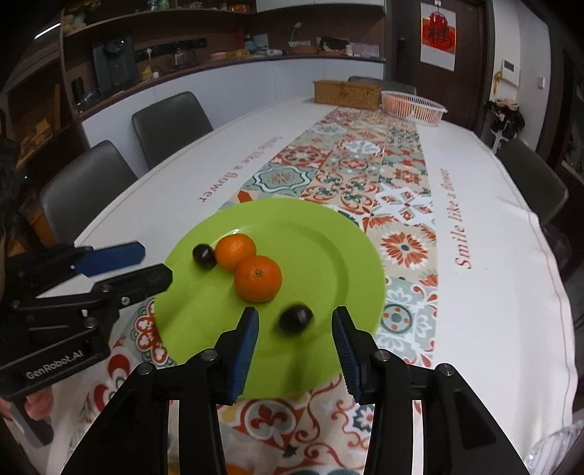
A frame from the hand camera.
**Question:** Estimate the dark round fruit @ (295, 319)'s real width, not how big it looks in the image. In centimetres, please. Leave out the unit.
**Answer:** 2.9

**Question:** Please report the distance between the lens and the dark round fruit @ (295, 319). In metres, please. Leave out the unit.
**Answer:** 0.163

